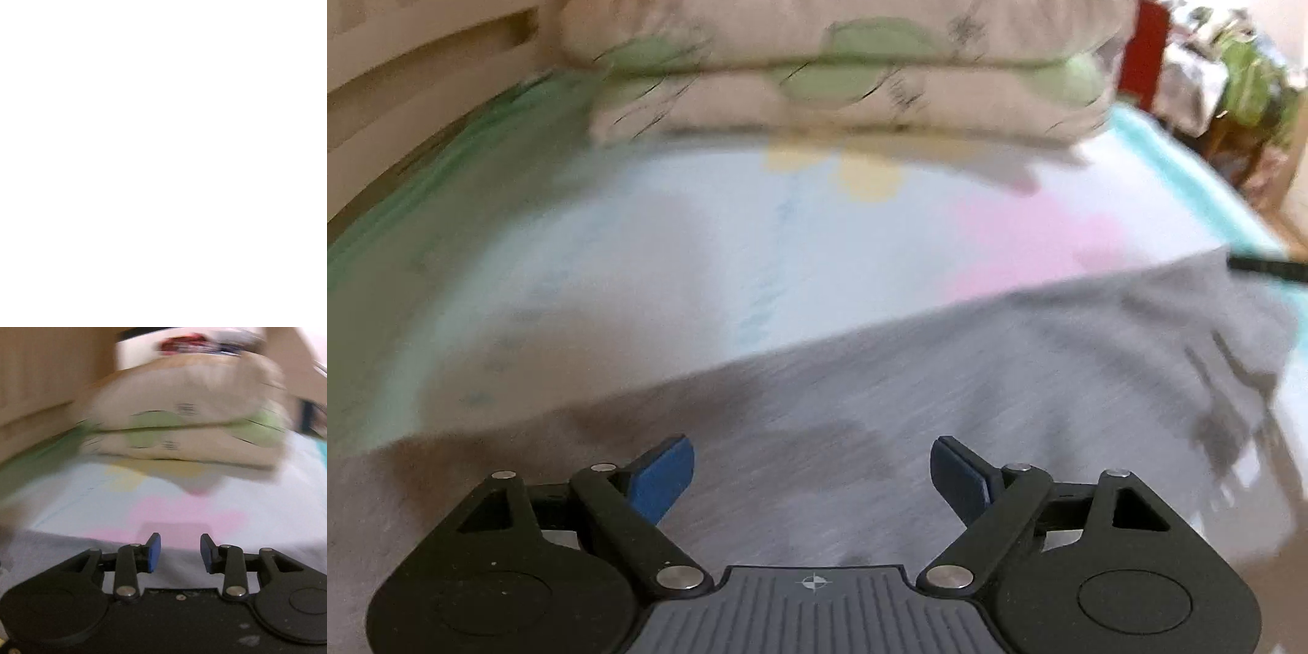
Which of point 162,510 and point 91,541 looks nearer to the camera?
point 91,541

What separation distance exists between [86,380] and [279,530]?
108.5 centimetres

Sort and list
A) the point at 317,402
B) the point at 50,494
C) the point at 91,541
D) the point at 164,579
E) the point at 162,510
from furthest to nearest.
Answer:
1. the point at 317,402
2. the point at 50,494
3. the point at 162,510
4. the point at 91,541
5. the point at 164,579

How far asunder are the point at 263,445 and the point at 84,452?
0.545 meters

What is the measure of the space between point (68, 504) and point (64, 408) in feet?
2.147

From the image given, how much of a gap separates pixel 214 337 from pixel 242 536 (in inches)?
54.24

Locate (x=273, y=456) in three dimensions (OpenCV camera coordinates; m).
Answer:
(0.221, -0.071, 0.326)

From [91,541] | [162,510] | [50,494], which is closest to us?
[91,541]

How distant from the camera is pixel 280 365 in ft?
1.646

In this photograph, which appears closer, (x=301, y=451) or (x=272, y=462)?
(x=272, y=462)

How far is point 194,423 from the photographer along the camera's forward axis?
377mm

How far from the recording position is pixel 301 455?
416 millimetres

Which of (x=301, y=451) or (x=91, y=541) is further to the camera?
(x=301, y=451)

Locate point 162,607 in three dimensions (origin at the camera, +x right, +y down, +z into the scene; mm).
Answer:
(-1, 36, 50)

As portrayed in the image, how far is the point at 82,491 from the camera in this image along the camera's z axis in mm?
387

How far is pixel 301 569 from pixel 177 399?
374 mm

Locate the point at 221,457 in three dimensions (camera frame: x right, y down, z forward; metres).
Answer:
(0.125, -0.073, 0.392)

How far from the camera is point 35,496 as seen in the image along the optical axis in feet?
1.292

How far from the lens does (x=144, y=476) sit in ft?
1.329

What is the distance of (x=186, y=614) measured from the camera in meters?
0.046

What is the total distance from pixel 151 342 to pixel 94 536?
144.6 cm

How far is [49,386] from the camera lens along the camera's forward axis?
68.6cm

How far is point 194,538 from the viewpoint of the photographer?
247mm
